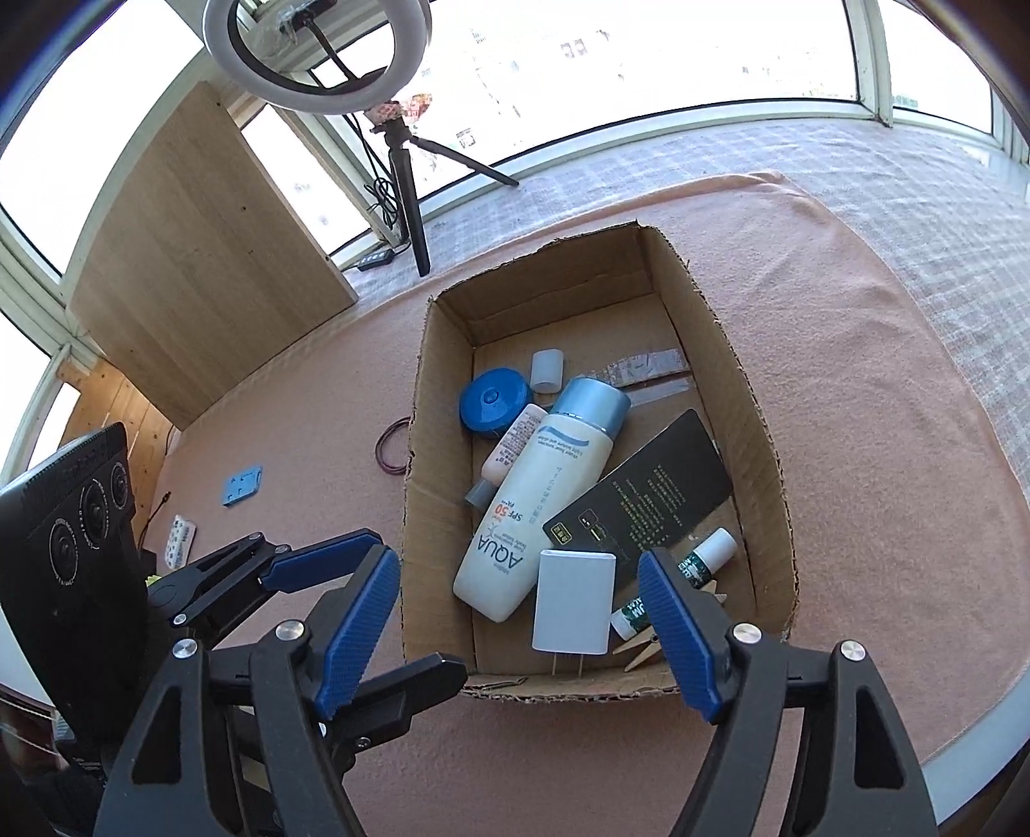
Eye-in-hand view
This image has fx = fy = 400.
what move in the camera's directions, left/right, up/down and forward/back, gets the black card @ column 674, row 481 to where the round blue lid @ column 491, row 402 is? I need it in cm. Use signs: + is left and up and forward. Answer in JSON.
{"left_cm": 9.5, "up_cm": 4.6, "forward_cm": 7.1}
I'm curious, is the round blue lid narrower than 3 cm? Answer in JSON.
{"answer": false}
